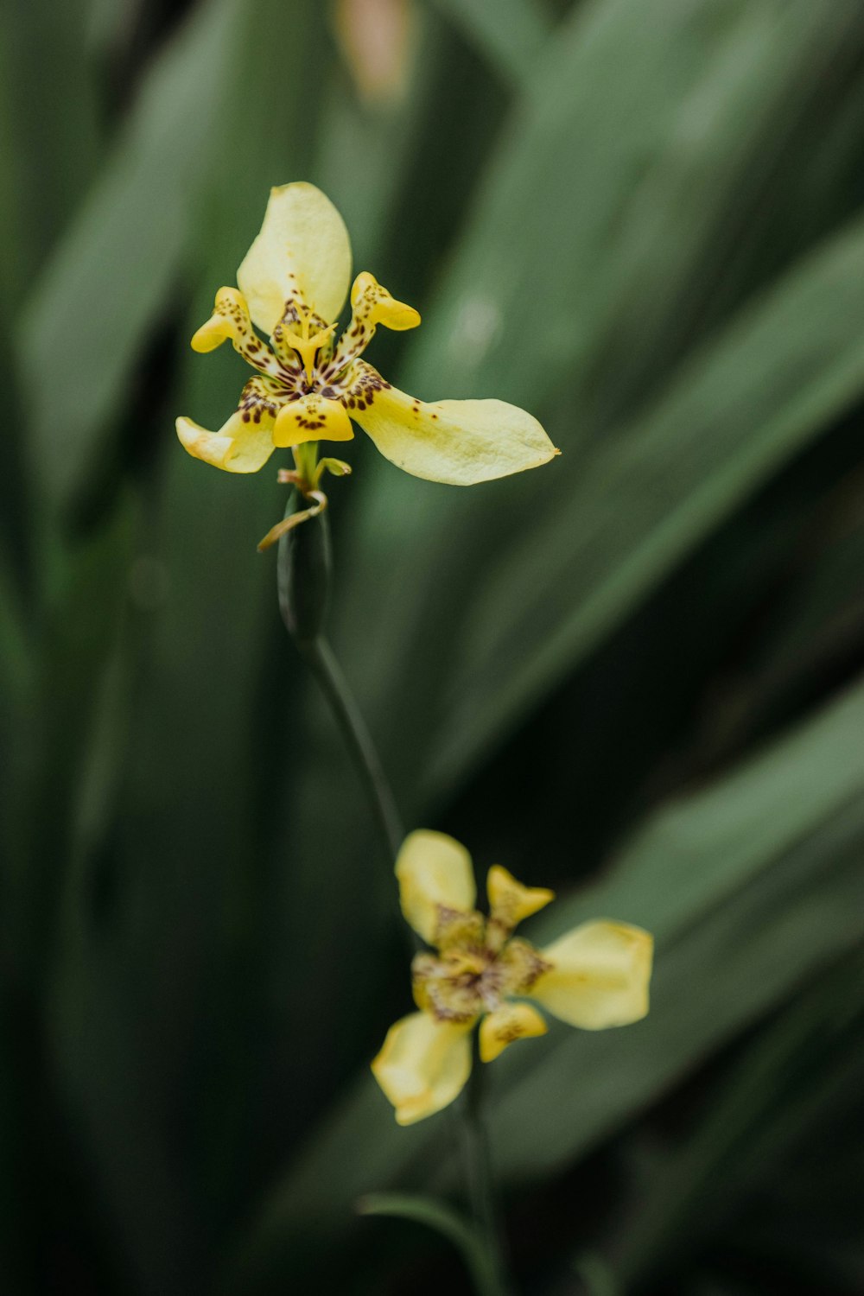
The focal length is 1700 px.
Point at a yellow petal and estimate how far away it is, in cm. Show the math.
Position in the image: (447, 433)
Edge pixels: (349, 409), (550, 456)
Apparent size = sqrt((550 - 349)^2 + (456 - 409)^2) = 206 px
True size ≈ 3.2 cm
Distance from the camera = focal length * true size / apparent size = 1700 * 3.2 / 206 = 26.4 cm
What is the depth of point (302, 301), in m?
0.287
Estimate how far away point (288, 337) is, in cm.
28.4
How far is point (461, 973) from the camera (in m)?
0.321
